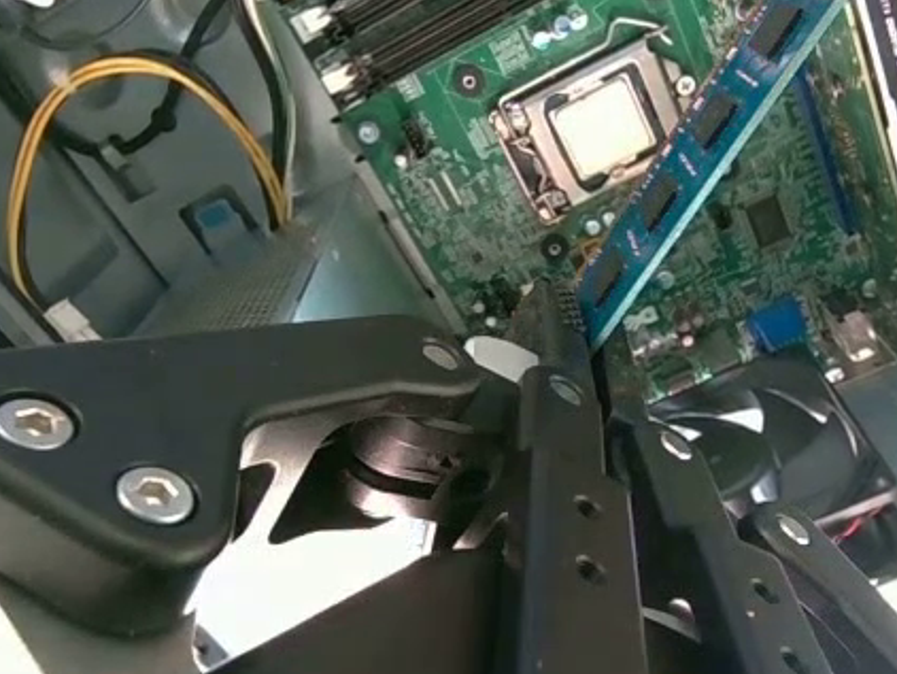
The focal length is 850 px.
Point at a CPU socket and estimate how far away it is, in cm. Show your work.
Location: (581, 132)
Edges: (513, 167), (676, 80)
Size in the image = √((676 - 513)² + (167 - 80)²) = 185 px
True size ≈ 6.9 cm
Distance = focal length · true size / size in the image = 850 · 6.9 / 185 = 31.7 cm
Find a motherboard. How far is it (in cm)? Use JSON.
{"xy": [511, 47], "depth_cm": 30.8}
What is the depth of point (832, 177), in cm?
32.5
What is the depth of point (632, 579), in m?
0.088
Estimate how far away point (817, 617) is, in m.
0.109
